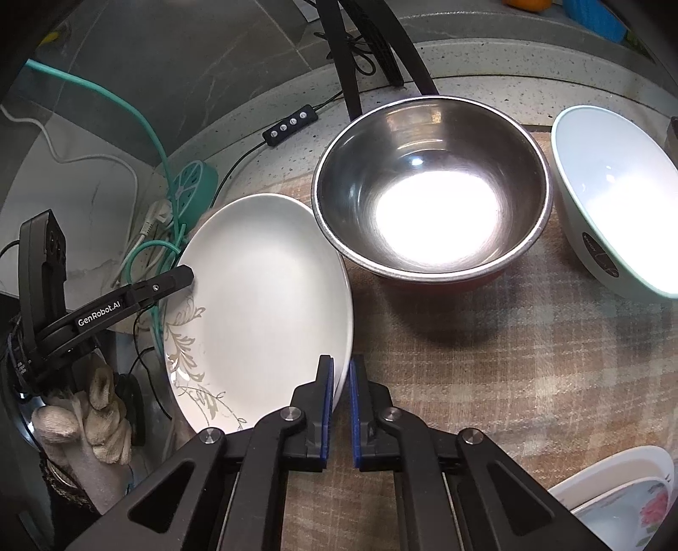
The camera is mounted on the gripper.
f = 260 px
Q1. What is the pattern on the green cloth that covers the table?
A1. The cloth is beige or brown, not green; it is plaid.

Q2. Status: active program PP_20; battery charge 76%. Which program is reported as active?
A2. PP_20

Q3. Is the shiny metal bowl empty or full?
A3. It is empty.

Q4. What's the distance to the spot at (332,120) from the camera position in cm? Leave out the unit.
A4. 24.7

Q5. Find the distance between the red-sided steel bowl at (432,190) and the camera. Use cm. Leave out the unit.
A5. 13.1

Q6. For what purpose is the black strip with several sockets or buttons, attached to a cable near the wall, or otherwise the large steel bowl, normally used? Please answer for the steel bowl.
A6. Holding or mixing food

